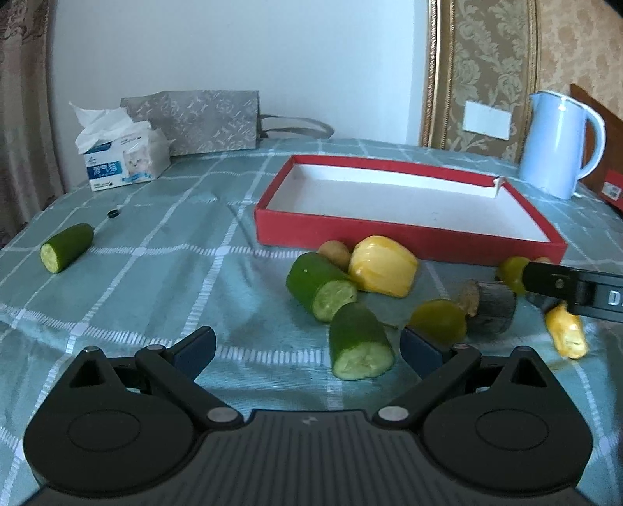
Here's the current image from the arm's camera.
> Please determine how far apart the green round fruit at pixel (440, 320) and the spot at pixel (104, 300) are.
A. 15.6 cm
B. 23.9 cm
B
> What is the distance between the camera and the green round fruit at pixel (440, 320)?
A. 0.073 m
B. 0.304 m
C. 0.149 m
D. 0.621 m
C
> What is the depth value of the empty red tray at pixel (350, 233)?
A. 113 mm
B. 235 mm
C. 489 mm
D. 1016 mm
B
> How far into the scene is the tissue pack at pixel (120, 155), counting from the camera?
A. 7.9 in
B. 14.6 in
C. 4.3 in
B
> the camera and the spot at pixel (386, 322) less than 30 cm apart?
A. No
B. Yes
B
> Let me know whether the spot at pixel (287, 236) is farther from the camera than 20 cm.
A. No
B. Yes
B
